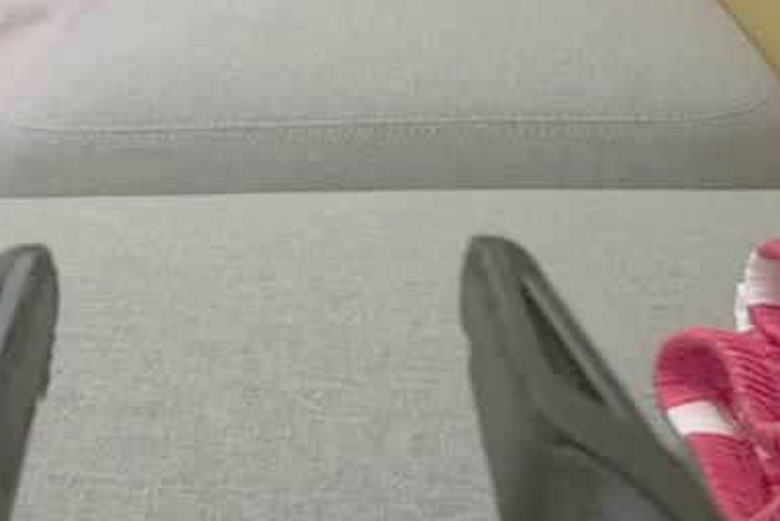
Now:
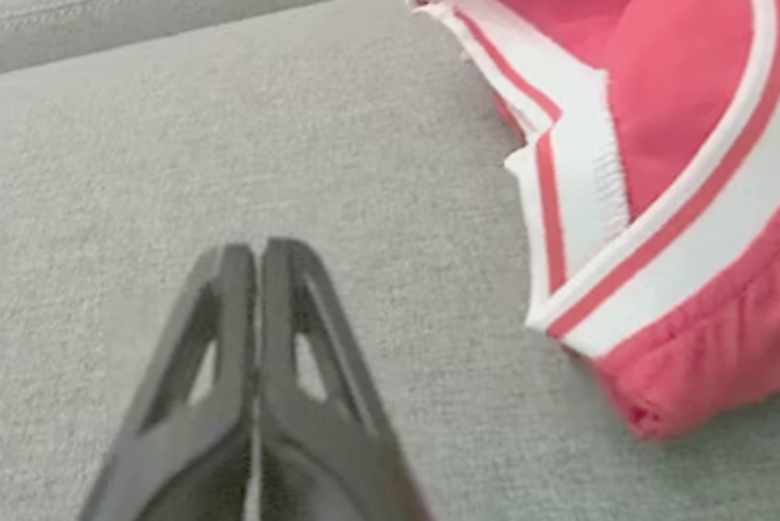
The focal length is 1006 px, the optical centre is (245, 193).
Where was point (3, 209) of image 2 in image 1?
[72, 360]
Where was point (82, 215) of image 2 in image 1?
[151, 387]
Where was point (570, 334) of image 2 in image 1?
out of view
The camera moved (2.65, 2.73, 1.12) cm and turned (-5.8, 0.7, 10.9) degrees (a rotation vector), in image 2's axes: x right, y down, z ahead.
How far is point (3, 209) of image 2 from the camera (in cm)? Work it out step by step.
Same point in image 1: (72, 360)
Lens distortion: small
With the camera's turn undone = (72, 360) rotated by (5.8, -0.7, -10.9) degrees = (86, 288)
Parallax in x = 86 − 3 = 83 px
Pixels from centre = 86 − 245 = -159 px
Depth = (focal length × move right − pixels from centre × move ahead) ÷ parallax = (1006 × 2.65 − (-159) × 1.12) ÷ 83 = (2665.9 − (-178.08)) ÷ 83 = 2843.98 ÷ 83 = 34.3 cm
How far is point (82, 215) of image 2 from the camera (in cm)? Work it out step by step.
Same point in image 1: (151, 387)
Lens distortion: small
With the camera's turn undone = (151, 387) rotated by (5.8, -0.7, -10.9) degrees = (168, 299)
Parallax in x = 168 − 82 = 86 px
Pixels from centre = 168 − 245 = -77 px
Depth = (focal length × move right − pixels from centre × move ahead) ÷ parallax = (1006 × 2.65 − (-77) × 1.12) ÷ 86 = (2665.9 − (-86.24)) ÷ 86 = 2752.14 ÷ 86 = 32.0 cm
